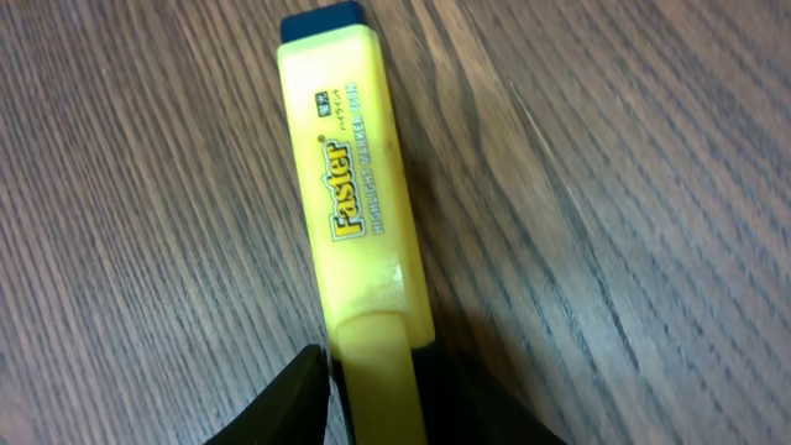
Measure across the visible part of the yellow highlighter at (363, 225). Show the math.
Real size ≈ 2.3 cm
Opposite edges: (309, 236), (412, 217)
Size in the image = sqrt((412 - 309)^2 + (236 - 217)^2) = 105 px
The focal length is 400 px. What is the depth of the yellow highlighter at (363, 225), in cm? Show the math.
Distance = focal length * real size / size in the image = 400 * 2.3 / 105 = 8.8 cm
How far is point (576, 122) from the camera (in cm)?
9.8
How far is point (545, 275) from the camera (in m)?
0.097
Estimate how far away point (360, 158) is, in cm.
8.7
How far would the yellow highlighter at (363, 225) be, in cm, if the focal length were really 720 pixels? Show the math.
Distance = focal length * real size / size in the image = 720 * 2.3 / 105 = 15.8 cm
